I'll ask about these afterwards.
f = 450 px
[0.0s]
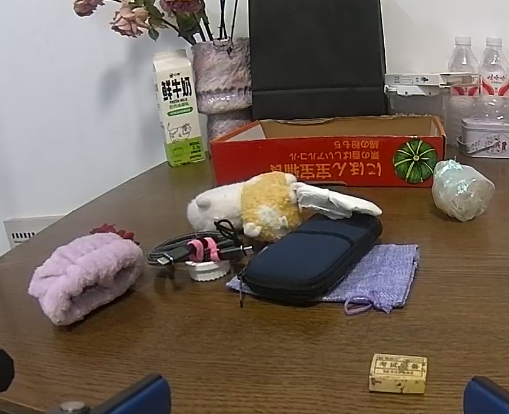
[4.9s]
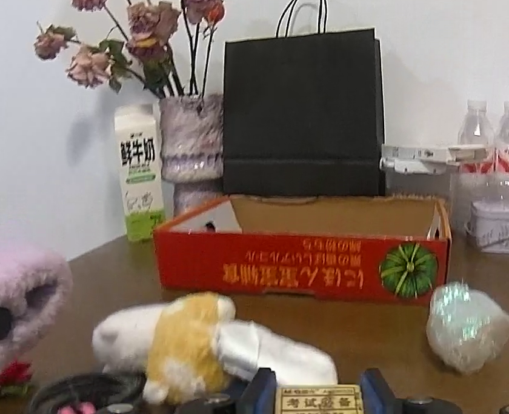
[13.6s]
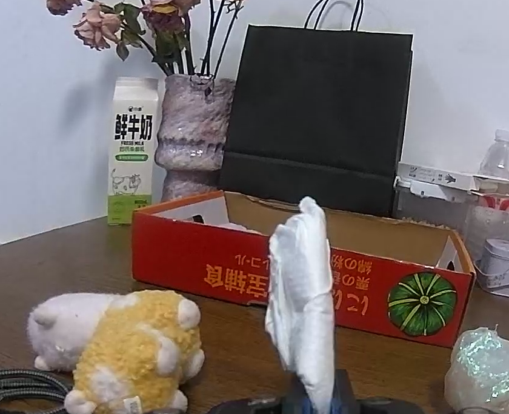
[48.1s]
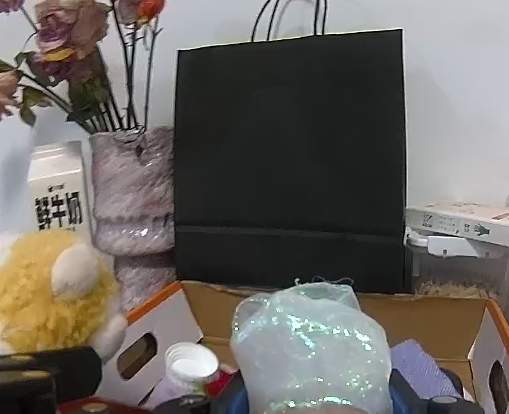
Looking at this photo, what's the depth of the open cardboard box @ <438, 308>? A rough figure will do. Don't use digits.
Thirty-nine centimetres
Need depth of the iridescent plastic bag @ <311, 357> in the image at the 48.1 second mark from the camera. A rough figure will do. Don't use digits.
Twelve centimetres
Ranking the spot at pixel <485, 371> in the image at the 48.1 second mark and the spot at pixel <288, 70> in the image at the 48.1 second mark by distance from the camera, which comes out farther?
The spot at pixel <288, 70> in the image at the 48.1 second mark
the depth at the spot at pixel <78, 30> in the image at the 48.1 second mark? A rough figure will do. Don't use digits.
Forty-one centimetres
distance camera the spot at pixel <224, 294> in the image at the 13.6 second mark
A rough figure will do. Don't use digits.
Forty-one centimetres
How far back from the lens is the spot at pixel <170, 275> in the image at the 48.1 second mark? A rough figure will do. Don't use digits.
Fifty-four centimetres
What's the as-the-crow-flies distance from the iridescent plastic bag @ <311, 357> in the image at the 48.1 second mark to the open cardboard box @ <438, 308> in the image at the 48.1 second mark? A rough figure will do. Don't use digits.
Thirty-two centimetres
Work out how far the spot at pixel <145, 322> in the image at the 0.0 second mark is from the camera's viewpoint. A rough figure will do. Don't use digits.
Thirty-three centimetres
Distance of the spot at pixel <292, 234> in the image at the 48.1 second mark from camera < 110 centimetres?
Yep
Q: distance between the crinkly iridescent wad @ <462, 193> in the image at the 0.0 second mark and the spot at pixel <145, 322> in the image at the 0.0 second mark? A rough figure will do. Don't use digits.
Thirty-two centimetres
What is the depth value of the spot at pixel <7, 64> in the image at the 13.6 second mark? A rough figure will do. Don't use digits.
Ninety-eight centimetres
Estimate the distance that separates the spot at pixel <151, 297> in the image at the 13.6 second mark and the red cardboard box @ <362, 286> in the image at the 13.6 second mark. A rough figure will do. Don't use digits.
Eighteen centimetres
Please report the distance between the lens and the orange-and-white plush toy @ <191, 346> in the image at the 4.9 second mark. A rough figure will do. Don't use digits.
Twenty-seven centimetres
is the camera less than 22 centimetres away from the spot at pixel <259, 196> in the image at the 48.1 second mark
Nope
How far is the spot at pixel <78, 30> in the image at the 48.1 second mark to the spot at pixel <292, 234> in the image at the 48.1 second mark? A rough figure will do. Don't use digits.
Thirty-one centimetres
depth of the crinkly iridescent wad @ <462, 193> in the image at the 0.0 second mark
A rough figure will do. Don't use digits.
Forty-two centimetres
